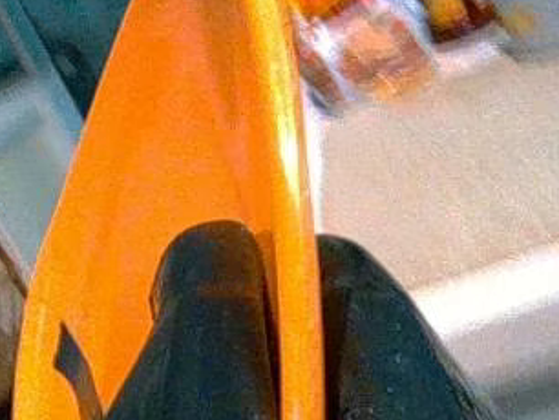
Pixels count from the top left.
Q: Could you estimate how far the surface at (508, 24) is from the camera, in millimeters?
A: It's roughly 589 mm from the lens.
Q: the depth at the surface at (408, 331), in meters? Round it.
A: Its depth is about 0.07 m.
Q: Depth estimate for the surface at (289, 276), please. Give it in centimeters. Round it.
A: It's 7 cm away.
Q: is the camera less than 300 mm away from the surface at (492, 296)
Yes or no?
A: No
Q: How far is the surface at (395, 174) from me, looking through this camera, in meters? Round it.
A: That's 0.53 m.
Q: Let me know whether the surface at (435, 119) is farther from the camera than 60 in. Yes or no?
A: No
